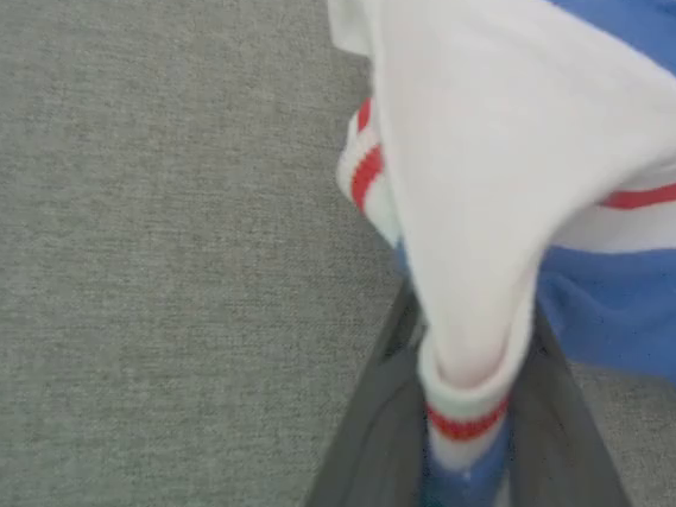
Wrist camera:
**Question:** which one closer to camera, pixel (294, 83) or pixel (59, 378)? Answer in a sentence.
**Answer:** It's pixel (59, 378).

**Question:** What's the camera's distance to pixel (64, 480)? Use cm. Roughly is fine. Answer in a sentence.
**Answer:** The depth is 15 cm.

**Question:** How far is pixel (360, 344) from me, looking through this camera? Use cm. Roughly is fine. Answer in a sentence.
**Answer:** It's 17 cm away.

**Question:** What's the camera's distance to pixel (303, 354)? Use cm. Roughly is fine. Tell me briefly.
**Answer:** Roughly 17 cm from the viewpoint.

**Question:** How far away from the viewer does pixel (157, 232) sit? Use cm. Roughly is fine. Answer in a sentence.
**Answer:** It's roughly 17 cm from the lens.

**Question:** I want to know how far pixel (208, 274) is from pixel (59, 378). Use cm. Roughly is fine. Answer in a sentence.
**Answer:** I'd say 4 cm.

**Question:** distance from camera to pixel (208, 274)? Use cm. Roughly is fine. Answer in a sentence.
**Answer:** The camera is 17 cm from pixel (208, 274).

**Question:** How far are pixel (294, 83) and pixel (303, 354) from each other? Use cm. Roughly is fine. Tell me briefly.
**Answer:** About 9 cm.

